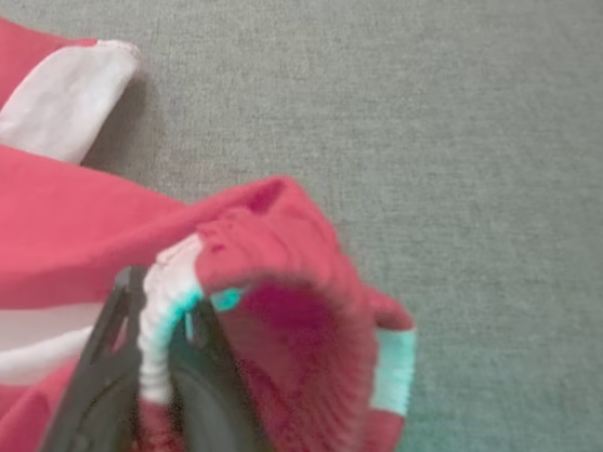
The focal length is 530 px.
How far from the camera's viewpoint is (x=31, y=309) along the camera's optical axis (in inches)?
4.07

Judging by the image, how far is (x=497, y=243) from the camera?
0.554 ft

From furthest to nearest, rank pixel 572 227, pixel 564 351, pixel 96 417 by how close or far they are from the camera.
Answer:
pixel 572 227 → pixel 564 351 → pixel 96 417

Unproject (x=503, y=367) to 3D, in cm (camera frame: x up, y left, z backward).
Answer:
(-3.5, -4.9, -14.9)

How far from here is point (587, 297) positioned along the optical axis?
163 millimetres

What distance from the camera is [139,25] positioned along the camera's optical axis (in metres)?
0.21

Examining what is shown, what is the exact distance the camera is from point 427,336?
15.0cm

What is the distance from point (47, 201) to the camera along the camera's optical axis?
0.12 meters

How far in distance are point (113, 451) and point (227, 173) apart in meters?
0.12

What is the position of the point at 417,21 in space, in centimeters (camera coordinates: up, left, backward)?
(7.9, -4.3, -22.6)

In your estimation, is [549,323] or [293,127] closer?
[549,323]

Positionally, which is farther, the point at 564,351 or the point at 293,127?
the point at 293,127

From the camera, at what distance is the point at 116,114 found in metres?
0.18

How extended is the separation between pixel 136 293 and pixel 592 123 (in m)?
0.17

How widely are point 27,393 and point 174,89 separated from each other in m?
0.13

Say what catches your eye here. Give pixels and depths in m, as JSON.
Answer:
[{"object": "waistband", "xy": [160, 314], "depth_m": 0.076}]

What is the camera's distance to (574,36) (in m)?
0.23

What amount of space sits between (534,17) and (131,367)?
0.22 meters
